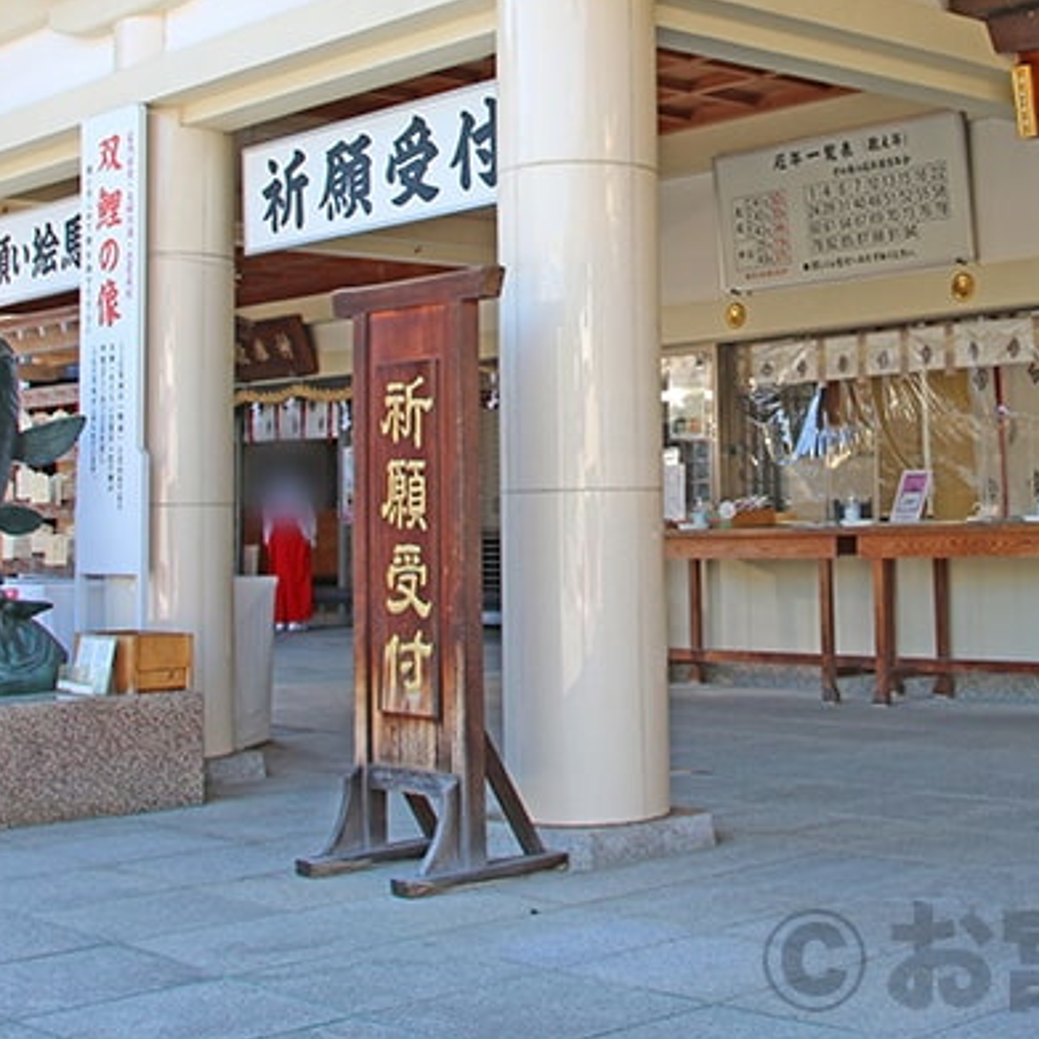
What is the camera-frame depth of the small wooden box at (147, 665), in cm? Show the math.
Opposite edges: (113, 661), (193, 661)
True size parallel to the image plane ≈ 33.1 cm
Size in the image = 193 - 113 = 80 px
Focal length ≈ 1840 px
Depth = focal length · true size / size in the image = 1840 · 33.1 / 80 = 761.3 cm
